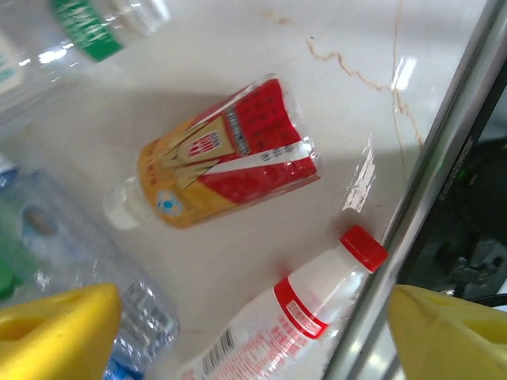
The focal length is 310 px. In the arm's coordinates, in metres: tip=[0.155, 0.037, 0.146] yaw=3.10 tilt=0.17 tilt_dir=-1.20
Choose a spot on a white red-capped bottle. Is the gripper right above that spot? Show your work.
White red-capped bottle: pixel (317, 297)
Where the gripper would land: (266, 204)
Error right in the image ≈ 0.034 m
Error up in the image ≈ -0.068 m
Image right, in the arm's axes = (cos(yaw), sin(yaw)) = (cos(3.10), sin(3.10)) = (-0.999, 0.042)
Image up, in the arm's axes = (-sin(yaw), cos(yaw)) = (-0.042, -0.999)
Move = error right · image right + error up · image up = 0.034 · (-0.999, 0.042) + (-0.068) · (-0.042, -0.999) = (-0.031, 0.069) m
Target = tip + move = (0.155, 0.037) + (-0.031, 0.069) = (0.124, 0.106) m
Length of the move = √((-0.031)² + 0.069²) = 0.076 m
Lined up (within 0.02 m)? 0.076 ≥ 0.02, so no
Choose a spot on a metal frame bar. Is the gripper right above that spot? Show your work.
Metal frame bar: pixel (428, 206)
Where the gripper would land: (266, 204)
Error right in the image ≈ 0.114 m
Error up in the image ≈ -0.018 m
Image right, in the arm's axes = (cos(yaw), sin(yaw)) = (cos(3.10), sin(3.10)) = (-0.999, 0.042)
Image up, in the arm's axes = (-sin(yaw), cos(yaw)) = (-0.042, -0.999)
Move = error right · image right + error up · image up = 0.114 · (-0.999, 0.042) + (-0.018) · (-0.042, -0.999) = (-0.113, 0.023) m
Target = tip + move = (0.155, 0.037) + (-0.113, 0.023) = (0.042, 0.060) m
Length of the move = √((-0.113)² + 0.023²) = 0.115 m
Lined up (within 0.02 m)? 0.115 ≥ 0.02, so no
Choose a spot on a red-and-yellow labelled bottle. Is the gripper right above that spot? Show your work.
Red-and-yellow labelled bottle: pixel (223, 154)
Where the gripper would land: (266, 204)
Error right in the image ≈ -0.021 m
Error up in the image ≈ 0.030 m
Image right, in the arm's axes = (cos(yaw), sin(yaw)) = (cos(3.10), sin(3.10)) = (-0.999, 0.042)
Image up, in the arm's axes = (-sin(yaw), cos(yaw)) = (-0.042, -0.999)
Move = error right · image right + error up · image up = -0.021 · (-0.999, 0.042) + 0.030 · (-0.042, -0.999) = (0.020, -0.031) m
Target = tip + move = (0.155, 0.037) + (0.020, -0.031) = (0.175, 0.006) m
Length of the move = √(0.020² + (-0.031)²) = 0.037 m
Lined up (within 0.02 m)? 0.037 ≥ 0.02, so no
